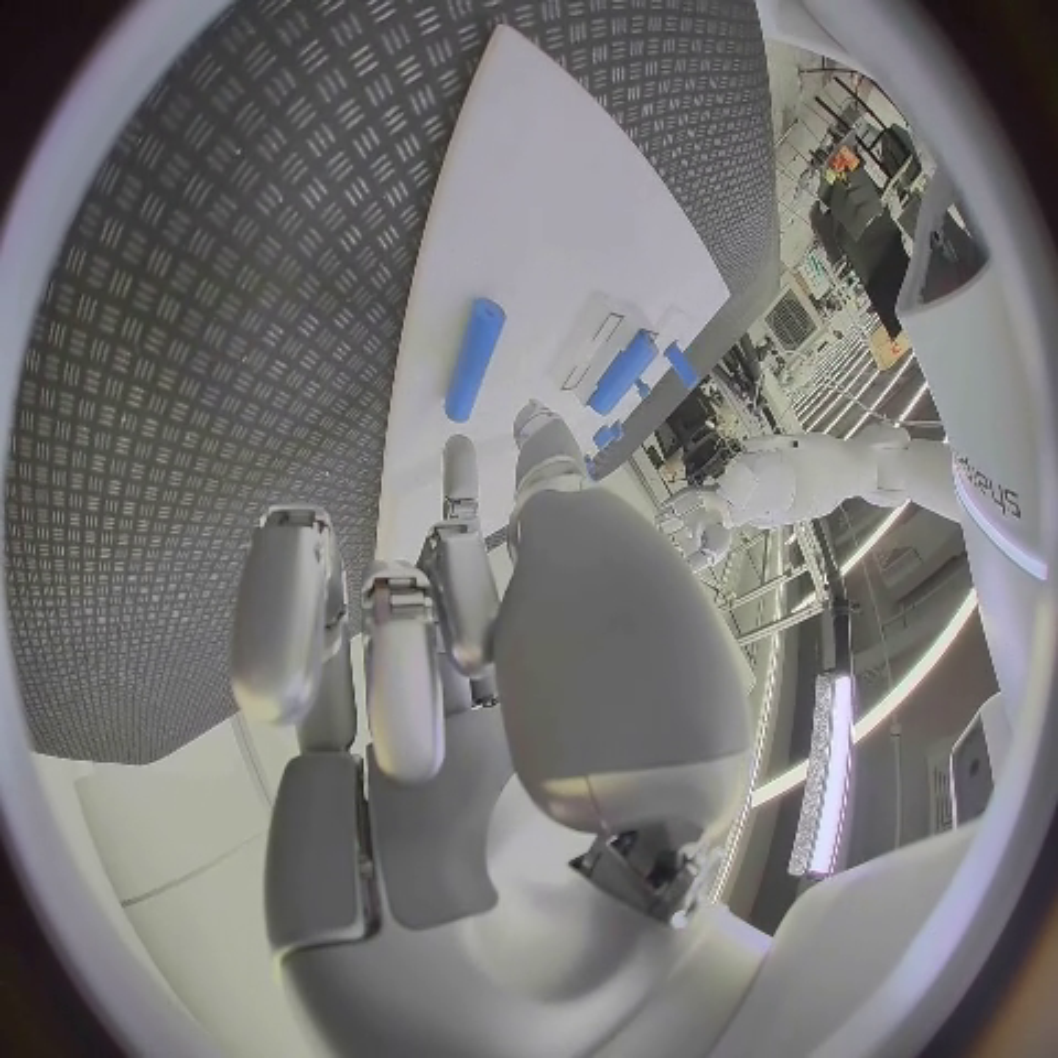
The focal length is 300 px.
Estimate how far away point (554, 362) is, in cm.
18.1
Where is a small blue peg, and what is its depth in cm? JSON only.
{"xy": [474, 355], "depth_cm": 11.4}
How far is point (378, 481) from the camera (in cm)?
17.0
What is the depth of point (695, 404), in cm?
158.3
